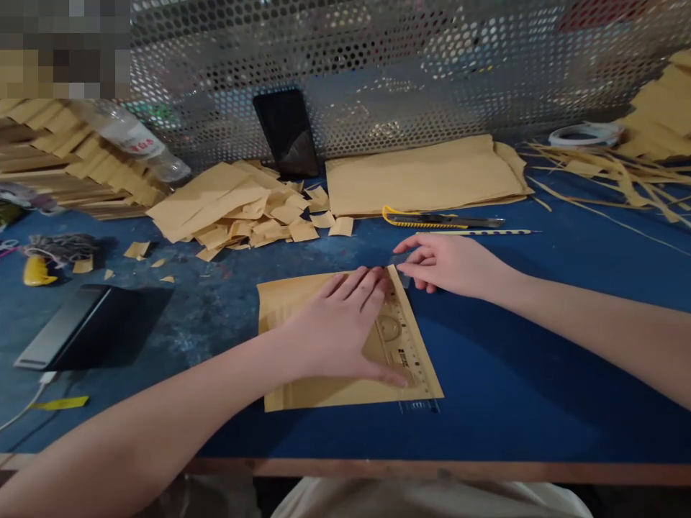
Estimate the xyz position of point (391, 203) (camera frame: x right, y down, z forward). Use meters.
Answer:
(0.074, -0.118, 0.376)

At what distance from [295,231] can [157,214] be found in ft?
0.804

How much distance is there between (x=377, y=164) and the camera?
438 mm

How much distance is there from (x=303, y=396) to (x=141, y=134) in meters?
0.521

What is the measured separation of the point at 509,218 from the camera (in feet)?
1.133

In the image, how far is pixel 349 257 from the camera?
0.330 m

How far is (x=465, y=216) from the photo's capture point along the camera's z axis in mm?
343

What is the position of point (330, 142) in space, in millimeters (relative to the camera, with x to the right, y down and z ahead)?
(-30, -296, 444)

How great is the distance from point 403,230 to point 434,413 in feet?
0.932

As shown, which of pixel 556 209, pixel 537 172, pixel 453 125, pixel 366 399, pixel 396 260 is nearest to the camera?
pixel 366 399

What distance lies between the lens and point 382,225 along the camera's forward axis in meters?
0.360

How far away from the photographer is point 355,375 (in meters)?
0.212

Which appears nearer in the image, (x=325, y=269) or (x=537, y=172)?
(x=325, y=269)

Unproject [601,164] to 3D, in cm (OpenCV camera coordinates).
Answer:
(38.8, -19.1, 37.9)

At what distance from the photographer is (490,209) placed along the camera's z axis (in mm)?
353

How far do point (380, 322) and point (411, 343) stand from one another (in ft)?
0.139

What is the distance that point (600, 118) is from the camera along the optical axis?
44.0cm

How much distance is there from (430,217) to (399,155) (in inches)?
8.29

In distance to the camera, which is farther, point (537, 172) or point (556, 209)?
point (537, 172)

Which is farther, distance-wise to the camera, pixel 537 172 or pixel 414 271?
pixel 537 172

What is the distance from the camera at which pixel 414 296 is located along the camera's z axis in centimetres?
28.3

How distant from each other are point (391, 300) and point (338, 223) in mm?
173

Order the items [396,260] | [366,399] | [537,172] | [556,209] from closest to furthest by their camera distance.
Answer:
[366,399]
[396,260]
[556,209]
[537,172]
